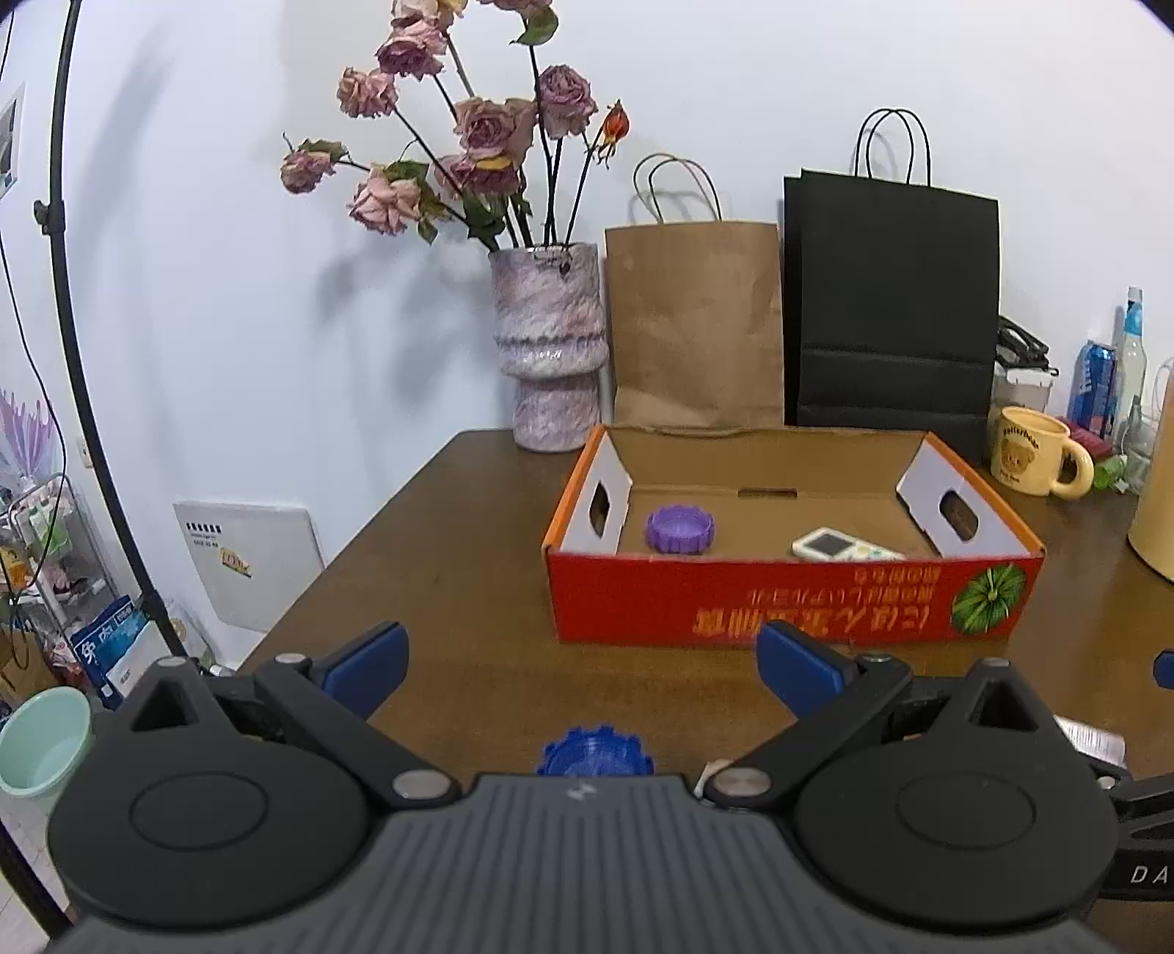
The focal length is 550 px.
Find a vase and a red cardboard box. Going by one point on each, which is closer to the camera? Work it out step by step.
Vase: at (552, 329), depth ≈ 57.9 cm
Red cardboard box: at (899, 492), depth ≈ 49.1 cm
Comparison: 49.1 < 57.9
Answer: red cardboard box
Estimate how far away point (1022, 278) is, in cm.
54.4
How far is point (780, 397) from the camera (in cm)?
61.5
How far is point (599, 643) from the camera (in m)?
0.344
